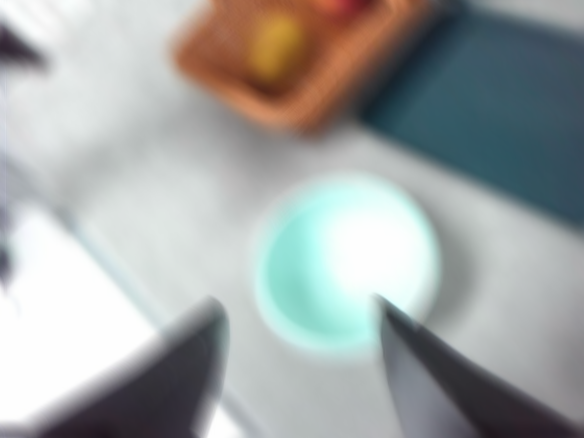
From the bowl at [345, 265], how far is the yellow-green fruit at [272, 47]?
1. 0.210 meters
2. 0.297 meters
1

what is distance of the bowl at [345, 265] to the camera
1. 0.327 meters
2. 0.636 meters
1

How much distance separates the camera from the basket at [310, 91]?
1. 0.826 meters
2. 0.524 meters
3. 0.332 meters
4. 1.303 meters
3

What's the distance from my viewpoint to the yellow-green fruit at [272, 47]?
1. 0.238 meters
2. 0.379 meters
2

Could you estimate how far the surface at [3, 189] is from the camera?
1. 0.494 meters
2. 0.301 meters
1

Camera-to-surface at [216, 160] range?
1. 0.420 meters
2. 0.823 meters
1

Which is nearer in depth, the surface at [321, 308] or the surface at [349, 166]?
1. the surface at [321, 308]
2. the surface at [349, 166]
1

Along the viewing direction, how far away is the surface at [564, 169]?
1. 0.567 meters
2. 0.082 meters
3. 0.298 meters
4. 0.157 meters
3

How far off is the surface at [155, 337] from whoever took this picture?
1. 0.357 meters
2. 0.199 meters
1

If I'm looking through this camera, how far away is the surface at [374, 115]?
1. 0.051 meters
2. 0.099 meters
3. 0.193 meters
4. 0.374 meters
4

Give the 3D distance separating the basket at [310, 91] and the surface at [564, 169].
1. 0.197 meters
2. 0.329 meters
1

